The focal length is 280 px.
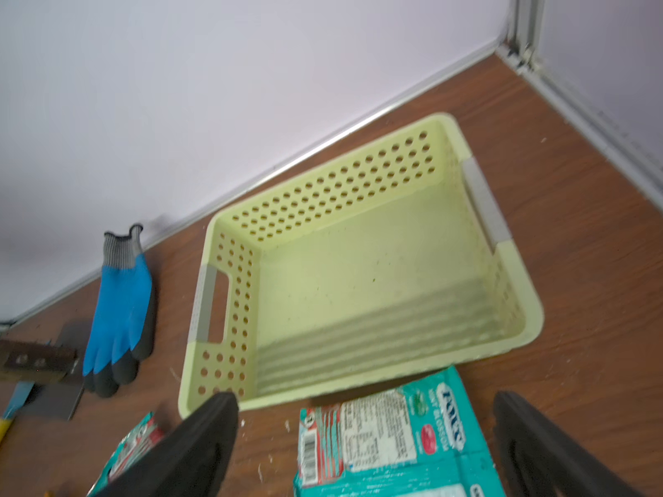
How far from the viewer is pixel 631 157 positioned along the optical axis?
0.822 ft

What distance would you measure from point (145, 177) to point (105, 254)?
6.40 inches

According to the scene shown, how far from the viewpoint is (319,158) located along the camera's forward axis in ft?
1.558

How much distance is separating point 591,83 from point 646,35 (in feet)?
0.217

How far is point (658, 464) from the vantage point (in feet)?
0.537

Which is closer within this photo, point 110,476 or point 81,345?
point 110,476

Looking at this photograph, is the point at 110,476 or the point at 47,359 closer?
the point at 110,476

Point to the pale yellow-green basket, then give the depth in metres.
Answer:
[373, 266], 0.324 metres

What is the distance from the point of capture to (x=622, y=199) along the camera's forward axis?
0.239 meters

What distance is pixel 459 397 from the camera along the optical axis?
21.6 cm

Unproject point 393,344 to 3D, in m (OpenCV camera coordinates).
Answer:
(0.064, 0.091, 0.277)

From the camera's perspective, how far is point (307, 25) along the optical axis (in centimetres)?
34.9

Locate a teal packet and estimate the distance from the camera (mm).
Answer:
(395, 434), 222 mm

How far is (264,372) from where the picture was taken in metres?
0.327

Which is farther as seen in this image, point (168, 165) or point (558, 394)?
point (168, 165)

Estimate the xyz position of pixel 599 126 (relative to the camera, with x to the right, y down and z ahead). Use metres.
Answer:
(0.290, -0.123, 0.279)

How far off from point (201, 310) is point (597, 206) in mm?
405

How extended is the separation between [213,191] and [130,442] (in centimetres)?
35.6

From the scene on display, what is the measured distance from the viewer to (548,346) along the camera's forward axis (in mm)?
218
